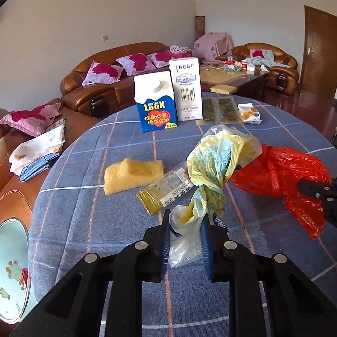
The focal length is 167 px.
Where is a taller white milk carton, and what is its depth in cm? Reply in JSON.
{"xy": [186, 91], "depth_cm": 29.4}
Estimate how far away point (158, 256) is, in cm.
7.3
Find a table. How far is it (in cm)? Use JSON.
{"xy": [82, 212], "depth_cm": 18.8}
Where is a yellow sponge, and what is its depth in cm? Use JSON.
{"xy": [133, 175], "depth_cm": 20.2}
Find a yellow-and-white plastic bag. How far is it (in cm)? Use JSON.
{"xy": [217, 163], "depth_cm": 13.7}
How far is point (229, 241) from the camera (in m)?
0.079
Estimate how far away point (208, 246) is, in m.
0.078
